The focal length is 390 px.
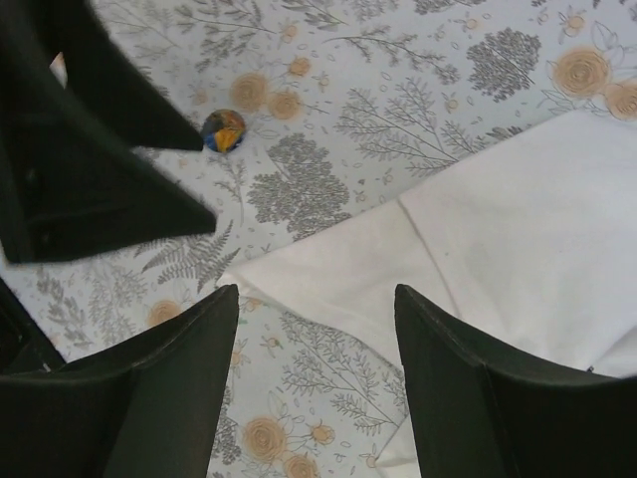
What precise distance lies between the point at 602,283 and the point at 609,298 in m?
0.012

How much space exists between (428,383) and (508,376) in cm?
4.0

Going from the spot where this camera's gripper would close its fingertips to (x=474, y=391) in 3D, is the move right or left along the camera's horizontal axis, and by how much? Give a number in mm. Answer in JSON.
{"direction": "right", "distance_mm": 30}

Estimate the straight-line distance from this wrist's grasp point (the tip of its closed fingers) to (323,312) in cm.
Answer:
20.3

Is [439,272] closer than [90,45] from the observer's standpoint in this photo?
No

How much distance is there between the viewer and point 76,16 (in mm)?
202

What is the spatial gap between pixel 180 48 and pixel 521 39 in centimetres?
32.4

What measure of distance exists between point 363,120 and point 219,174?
0.147 meters

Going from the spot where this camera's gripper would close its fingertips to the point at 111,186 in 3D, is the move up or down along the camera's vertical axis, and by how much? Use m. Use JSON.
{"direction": "up", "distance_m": 0.043}

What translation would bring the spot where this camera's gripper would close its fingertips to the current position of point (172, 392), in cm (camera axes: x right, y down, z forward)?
(-3.0, 1.3, -6.6)

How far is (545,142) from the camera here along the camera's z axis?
0.315m

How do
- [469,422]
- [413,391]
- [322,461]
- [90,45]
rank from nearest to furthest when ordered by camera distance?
[469,422] < [413,391] < [90,45] < [322,461]

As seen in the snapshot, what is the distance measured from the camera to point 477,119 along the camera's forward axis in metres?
0.329

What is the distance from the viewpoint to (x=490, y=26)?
33.1 centimetres

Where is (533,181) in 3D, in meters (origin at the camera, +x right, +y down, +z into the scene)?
(0.174, -0.050, 0.315)

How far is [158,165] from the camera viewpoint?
0.398 meters

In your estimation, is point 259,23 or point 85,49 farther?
point 259,23

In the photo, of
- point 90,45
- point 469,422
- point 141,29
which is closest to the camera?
point 469,422

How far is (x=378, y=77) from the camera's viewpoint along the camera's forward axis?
351mm

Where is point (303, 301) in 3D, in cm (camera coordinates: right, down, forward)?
(-1.4, 5.2, 35.2)

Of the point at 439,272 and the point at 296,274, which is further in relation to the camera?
the point at 296,274

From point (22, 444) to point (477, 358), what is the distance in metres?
0.075

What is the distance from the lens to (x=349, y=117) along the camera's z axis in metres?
0.355

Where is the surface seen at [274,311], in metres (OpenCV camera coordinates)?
(-0.041, 0.062, 0.359)

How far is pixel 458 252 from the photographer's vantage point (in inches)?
12.79

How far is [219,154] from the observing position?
0.383m

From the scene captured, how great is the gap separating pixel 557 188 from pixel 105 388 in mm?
344
